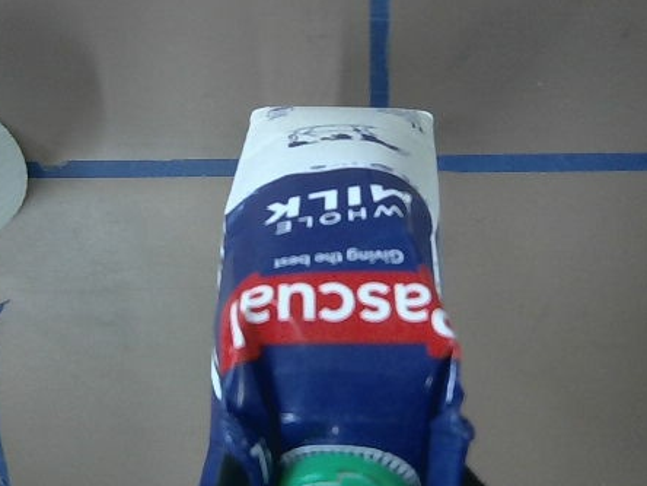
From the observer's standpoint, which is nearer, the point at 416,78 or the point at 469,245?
the point at 416,78

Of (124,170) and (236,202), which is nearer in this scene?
(236,202)

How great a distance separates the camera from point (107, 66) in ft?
1.159

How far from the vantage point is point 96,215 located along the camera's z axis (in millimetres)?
382

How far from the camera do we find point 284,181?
180mm

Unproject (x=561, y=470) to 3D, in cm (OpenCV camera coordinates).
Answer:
(15.0, 14.3, 44.1)

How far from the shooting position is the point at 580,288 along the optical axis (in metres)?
0.398

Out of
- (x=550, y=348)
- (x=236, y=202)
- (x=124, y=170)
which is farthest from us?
(x=550, y=348)

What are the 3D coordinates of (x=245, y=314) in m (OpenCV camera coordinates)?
(-0.016, 0.015, 0.140)

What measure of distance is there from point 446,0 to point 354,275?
0.809 feet

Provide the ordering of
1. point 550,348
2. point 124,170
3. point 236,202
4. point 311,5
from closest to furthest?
point 236,202 → point 311,5 → point 124,170 → point 550,348

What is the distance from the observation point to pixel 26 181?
0.375m

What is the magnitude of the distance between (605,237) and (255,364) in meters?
0.305

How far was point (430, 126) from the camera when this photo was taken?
0.267 m

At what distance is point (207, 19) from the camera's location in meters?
0.345

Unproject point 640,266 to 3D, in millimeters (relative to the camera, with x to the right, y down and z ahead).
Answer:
(178, 13, 394)

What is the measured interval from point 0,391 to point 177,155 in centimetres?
19.5

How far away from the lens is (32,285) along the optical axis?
397 millimetres

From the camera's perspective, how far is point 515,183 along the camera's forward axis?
0.377 m

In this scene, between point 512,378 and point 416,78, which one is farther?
point 512,378

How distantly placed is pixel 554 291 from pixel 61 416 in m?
0.312

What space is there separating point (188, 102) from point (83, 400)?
20.2 cm
